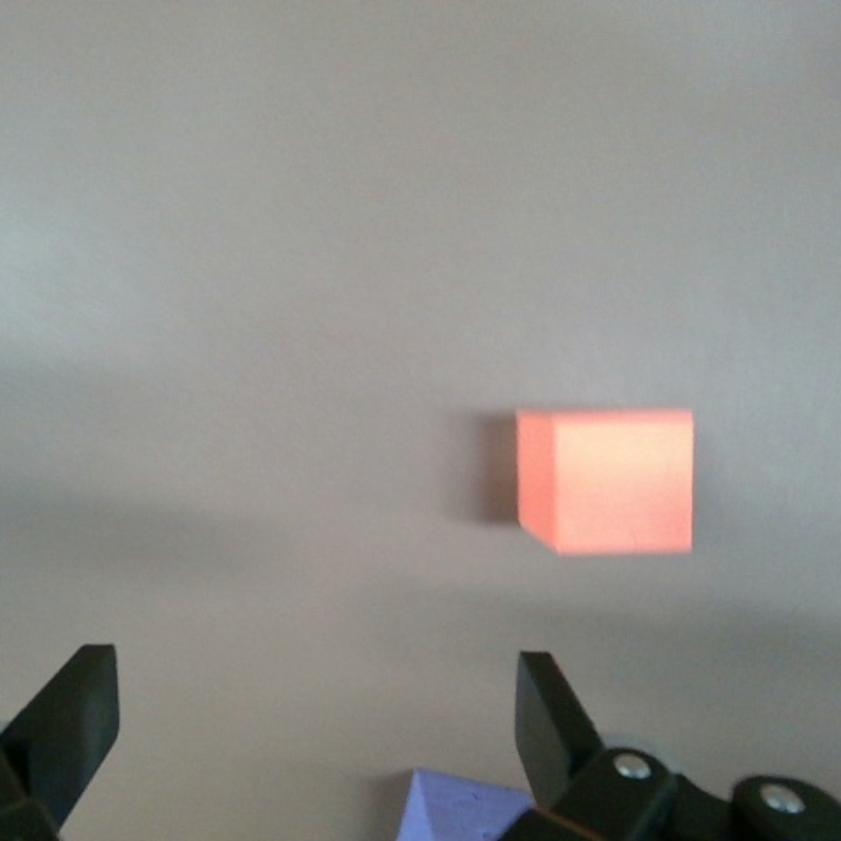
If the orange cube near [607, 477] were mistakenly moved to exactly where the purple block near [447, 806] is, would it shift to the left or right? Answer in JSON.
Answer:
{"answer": "left"}
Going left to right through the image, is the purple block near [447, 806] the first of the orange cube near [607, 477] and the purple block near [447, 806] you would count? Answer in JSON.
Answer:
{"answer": "yes"}
